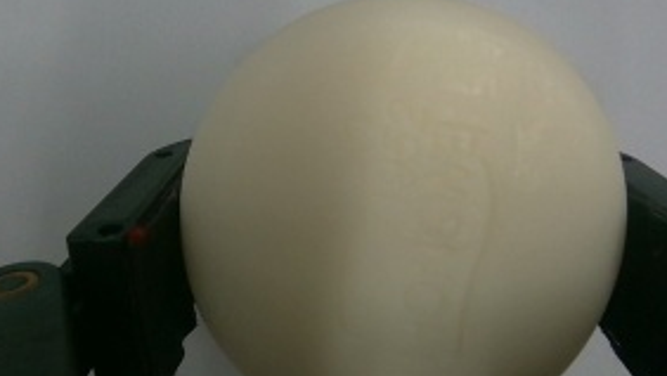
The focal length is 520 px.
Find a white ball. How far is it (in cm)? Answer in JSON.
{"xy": [403, 192], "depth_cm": 6.5}
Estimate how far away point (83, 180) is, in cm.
10.8
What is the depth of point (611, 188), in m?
0.07
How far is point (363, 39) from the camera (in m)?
0.07
